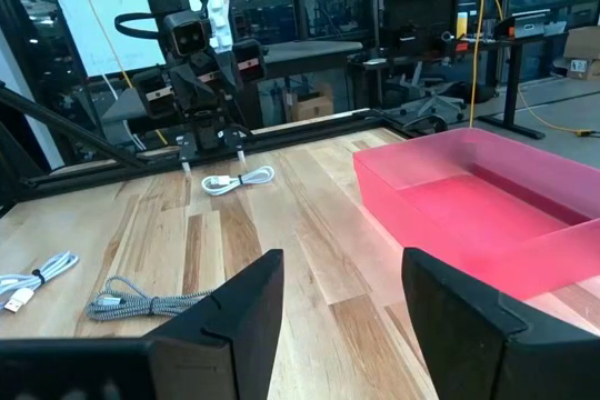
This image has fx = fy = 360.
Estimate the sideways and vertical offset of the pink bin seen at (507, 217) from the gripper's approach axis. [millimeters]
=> Go 215mm right and 108mm down.
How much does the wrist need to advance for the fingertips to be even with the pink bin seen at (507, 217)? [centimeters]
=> 28.9cm forward.
